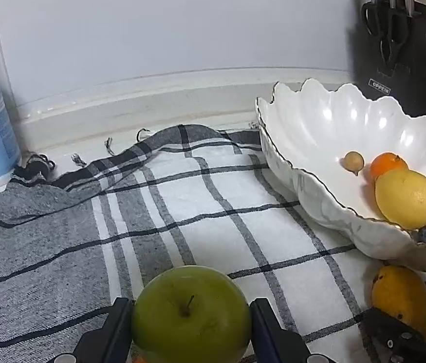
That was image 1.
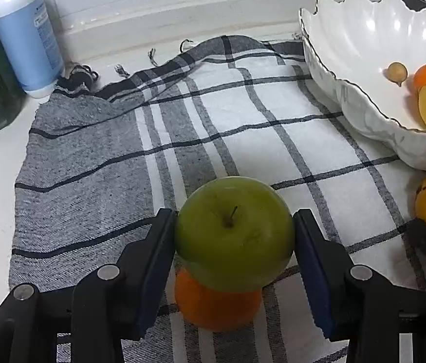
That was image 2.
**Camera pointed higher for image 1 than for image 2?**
yes

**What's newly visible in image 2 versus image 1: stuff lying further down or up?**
down

